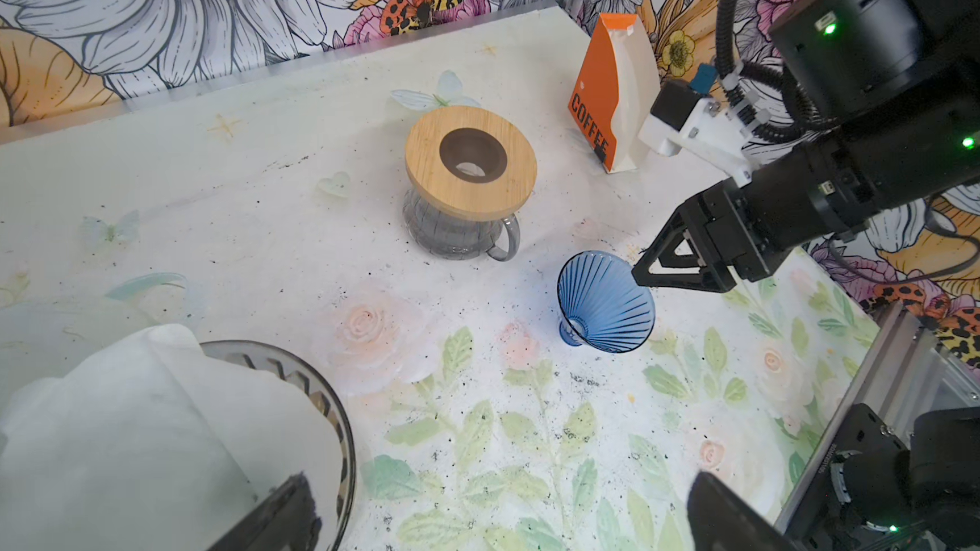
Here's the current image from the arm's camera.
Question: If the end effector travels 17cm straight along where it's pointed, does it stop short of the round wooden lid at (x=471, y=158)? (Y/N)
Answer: Y.

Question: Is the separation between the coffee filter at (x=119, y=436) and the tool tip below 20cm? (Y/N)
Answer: Y.

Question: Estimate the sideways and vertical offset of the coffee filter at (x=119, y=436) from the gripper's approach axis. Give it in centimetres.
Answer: Move 14.8cm to the left and 3.1cm down.

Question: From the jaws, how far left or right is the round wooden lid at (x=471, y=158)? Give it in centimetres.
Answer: Something like 2.7cm to the left.

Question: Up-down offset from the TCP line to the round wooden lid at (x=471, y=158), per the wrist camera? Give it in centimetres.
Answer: Offset is 2.0cm up.

